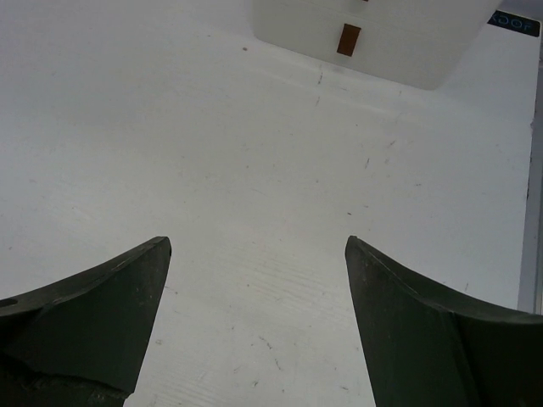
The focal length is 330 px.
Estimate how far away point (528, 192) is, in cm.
38.4
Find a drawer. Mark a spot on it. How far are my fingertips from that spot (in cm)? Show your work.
Where the fingertips would meet: at (257, 245), depth: about 14.9 cm
Drawer: at (389, 52), depth: about 40.0 cm
Ahead = object depth - fingertip depth = 40.0 - 14.9 = 25.1 cm
Right of the fingertips: about 14.8 cm
Down from the fingertips: about -20.5 cm
Distance = sqrt(ahead^2 + right^2 + down^2) = sqrt(25.1^2 + 14.8^2 + (-20.5)^2) = 35.6 cm
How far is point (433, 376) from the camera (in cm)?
7.1
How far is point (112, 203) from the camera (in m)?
0.37
